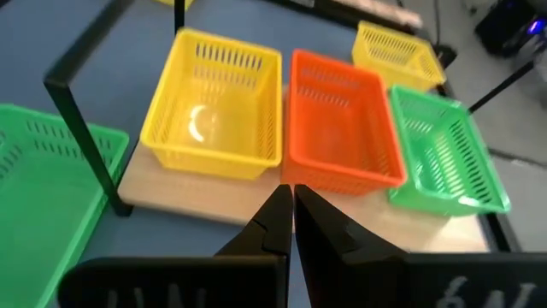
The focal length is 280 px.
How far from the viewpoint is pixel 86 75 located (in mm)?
341

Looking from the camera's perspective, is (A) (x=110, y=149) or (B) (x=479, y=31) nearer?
(A) (x=110, y=149)

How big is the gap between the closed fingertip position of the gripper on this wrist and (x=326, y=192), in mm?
184

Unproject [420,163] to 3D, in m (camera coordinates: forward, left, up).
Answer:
(0.380, -0.202, -0.014)

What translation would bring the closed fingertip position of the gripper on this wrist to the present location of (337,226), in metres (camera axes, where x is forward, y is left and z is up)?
(-0.038, -0.006, 0.000)

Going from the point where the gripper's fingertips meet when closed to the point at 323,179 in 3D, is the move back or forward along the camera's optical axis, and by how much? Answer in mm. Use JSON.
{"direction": "forward", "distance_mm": 145}

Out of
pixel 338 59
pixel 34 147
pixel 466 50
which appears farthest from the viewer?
pixel 466 50

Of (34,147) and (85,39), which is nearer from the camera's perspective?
(85,39)

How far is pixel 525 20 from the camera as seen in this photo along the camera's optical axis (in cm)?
257.9

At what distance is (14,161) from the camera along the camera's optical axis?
257 mm

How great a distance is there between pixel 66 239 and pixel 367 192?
27.9 cm

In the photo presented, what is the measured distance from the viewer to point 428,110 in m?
0.356

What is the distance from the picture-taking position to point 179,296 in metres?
0.035

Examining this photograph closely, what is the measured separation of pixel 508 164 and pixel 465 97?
0.626m

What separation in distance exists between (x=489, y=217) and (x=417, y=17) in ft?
1.817

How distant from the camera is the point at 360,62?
0.485 metres

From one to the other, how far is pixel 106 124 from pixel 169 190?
0.133 metres

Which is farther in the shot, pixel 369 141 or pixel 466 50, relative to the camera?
pixel 466 50

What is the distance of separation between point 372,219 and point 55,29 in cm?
46.5

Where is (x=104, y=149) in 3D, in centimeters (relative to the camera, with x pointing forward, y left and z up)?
(26.4, 15.9, 0.4)

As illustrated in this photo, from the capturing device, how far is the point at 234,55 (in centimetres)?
30.4

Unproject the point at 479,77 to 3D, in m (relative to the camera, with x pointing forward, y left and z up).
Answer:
(2.512, -1.882, 0.691)

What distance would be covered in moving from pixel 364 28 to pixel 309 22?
0.117 m

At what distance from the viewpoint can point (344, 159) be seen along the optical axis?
318 mm

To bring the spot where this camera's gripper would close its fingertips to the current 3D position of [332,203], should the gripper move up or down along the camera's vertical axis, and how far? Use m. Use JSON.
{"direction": "down", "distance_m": 0.032}

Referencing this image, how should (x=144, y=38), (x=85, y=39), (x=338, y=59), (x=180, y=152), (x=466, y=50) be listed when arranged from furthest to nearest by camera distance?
(x=466, y=50) > (x=338, y=59) > (x=144, y=38) > (x=180, y=152) > (x=85, y=39)

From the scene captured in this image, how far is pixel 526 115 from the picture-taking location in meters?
2.371
